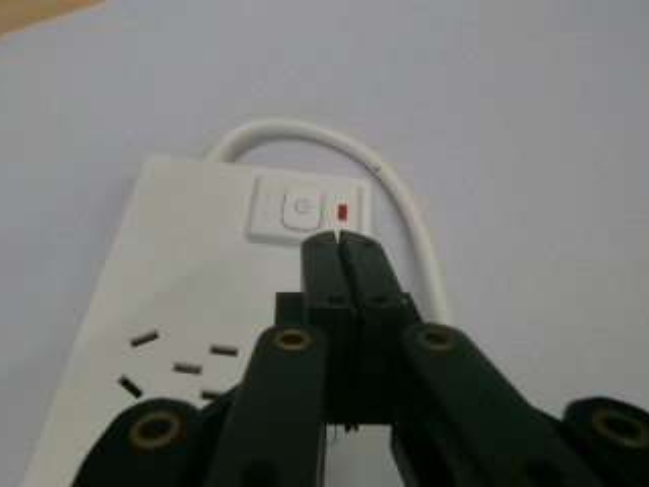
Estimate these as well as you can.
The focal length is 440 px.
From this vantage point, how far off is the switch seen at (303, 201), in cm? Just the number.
15.3

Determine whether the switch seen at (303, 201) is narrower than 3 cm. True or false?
true

